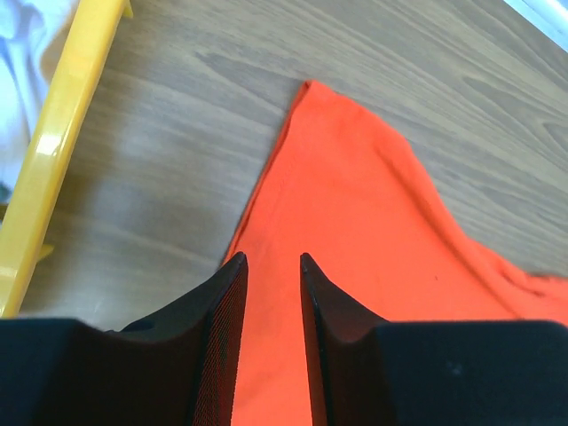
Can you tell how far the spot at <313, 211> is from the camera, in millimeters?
232 mm, roughly.

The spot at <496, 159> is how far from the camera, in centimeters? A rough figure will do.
Roughly 28 cm from the viewpoint.

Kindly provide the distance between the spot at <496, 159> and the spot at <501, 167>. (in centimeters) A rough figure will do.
Estimated: 1 cm.

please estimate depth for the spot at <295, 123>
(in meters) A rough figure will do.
0.22 m.

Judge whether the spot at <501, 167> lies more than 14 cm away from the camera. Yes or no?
Yes.

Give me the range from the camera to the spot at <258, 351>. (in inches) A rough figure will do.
The camera is 9 in from the spot at <258, 351>.

